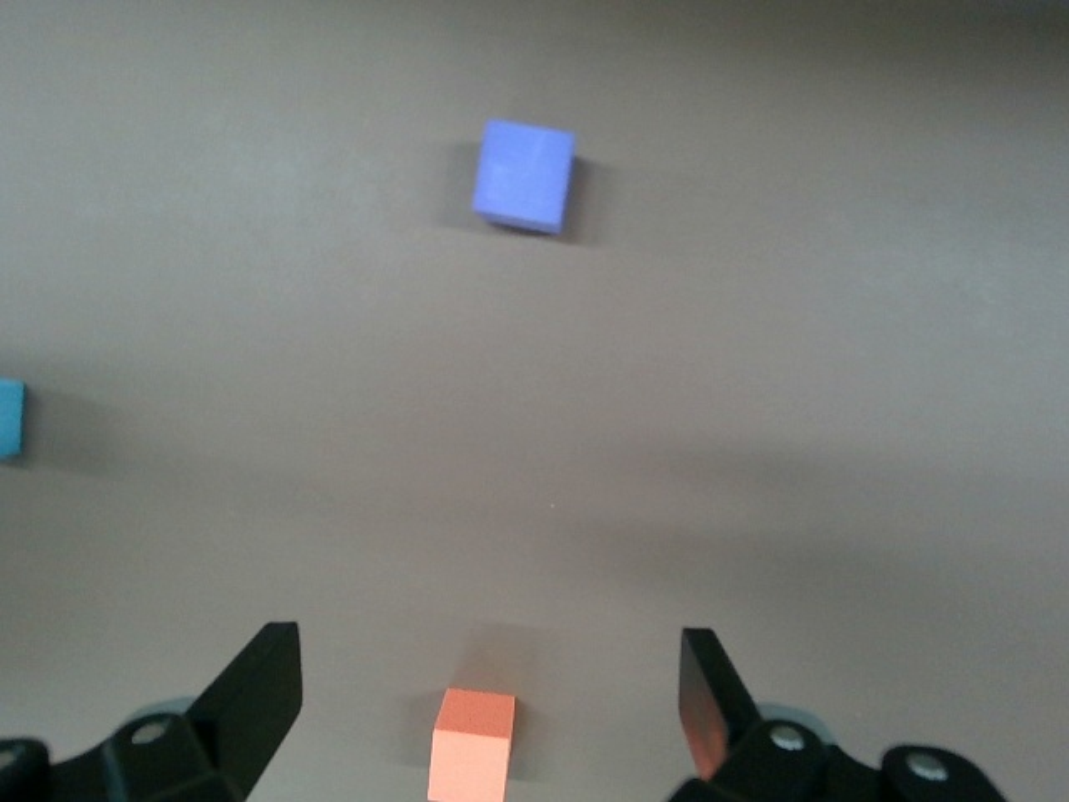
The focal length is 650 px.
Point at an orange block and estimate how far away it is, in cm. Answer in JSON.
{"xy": [475, 744], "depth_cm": 49.5}
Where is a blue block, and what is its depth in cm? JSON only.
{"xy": [9, 418], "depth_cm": 52.4}
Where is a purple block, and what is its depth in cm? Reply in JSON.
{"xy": [523, 174], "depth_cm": 43.1}
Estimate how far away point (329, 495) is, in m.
0.533
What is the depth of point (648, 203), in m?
0.488
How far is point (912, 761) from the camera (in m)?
0.097
